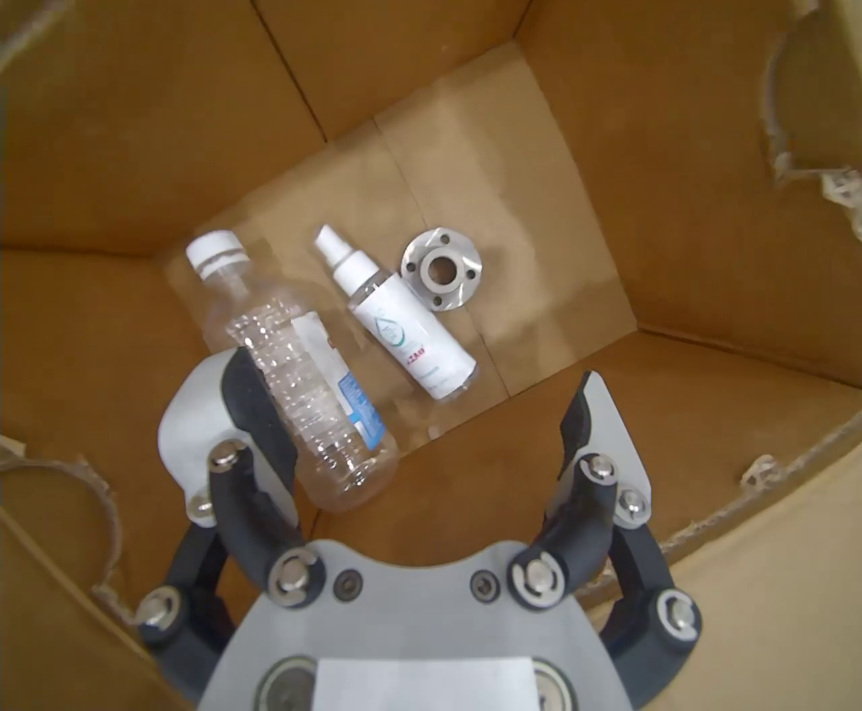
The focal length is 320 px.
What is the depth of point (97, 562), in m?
0.110
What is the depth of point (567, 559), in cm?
6.2
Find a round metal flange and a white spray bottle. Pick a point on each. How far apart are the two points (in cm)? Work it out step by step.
Round metal flange: at (441, 265), depth ≈ 22.5 cm
White spray bottle: at (384, 304), depth ≈ 20.0 cm
Gap across the image ≈ 4.9 cm
Depth gap = 22.5 - 20.0 = 2.5 cm
Straight-line distance = sqrt(gap across the image^2 + depth gap^2) = sqrt(4.9^2 + 2.5^2) = 5.5 cm
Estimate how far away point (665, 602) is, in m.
0.062
